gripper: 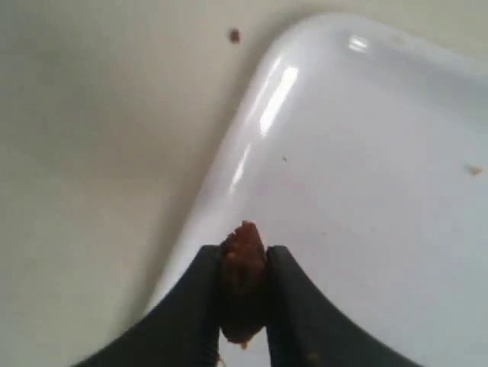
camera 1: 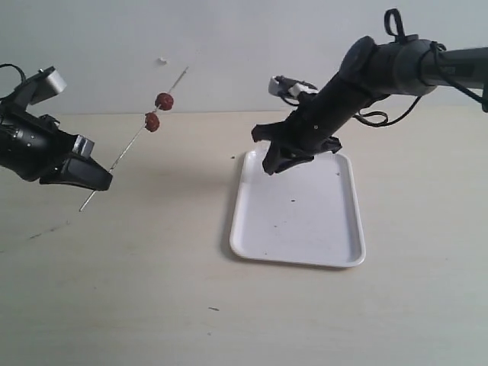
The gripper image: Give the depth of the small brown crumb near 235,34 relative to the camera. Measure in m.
From where the picture was taken, the small brown crumb near 235,34 is about 0.184 meters away.
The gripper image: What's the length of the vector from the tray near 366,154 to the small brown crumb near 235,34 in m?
The distance from the tray near 366,154 to the small brown crumb near 235,34 is 0.086 meters.
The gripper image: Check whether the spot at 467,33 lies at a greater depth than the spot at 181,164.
No.
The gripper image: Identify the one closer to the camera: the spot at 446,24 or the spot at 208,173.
From the camera's viewpoint, the closer of the spot at 446,24 and the spot at 208,173 is the spot at 446,24.
